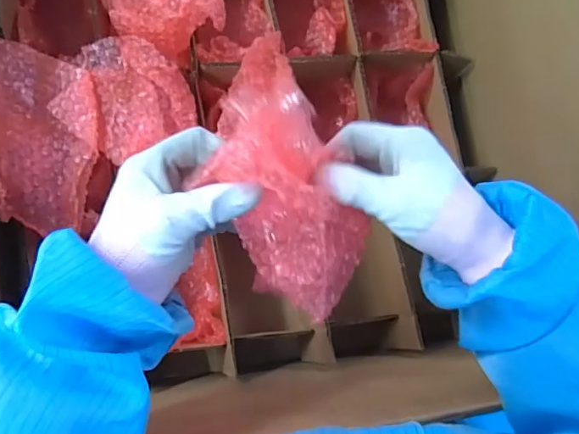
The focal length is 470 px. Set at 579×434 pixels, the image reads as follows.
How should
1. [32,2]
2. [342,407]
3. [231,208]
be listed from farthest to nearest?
[32,2]
[342,407]
[231,208]

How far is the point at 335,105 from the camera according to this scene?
0.566 m

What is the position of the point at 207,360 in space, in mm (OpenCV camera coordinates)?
(-94, 165, 543)

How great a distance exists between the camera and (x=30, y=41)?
0.500 meters

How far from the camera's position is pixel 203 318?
0.510 meters

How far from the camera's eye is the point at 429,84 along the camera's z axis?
1.797 ft

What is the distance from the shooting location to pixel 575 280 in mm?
251

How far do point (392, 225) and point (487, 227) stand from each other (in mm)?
52

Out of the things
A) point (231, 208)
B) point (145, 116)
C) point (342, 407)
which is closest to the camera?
point (231, 208)

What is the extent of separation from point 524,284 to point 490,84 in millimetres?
352

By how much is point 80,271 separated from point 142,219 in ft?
0.139

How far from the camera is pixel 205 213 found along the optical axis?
25.1 centimetres

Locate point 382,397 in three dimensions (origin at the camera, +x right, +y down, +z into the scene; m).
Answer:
(0.071, 0.137, 0.357)

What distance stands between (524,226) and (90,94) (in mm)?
390

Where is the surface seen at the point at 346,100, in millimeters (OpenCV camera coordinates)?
(68, -138, 558)

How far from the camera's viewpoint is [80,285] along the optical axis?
22.8 centimetres

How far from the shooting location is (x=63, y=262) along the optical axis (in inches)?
9.15

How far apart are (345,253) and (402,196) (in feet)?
0.202

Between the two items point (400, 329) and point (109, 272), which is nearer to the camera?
point (109, 272)

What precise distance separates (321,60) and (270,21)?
2.76 inches

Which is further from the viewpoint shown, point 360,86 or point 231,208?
point 360,86

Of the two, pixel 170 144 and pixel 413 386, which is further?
pixel 413 386

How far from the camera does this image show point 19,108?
472 mm
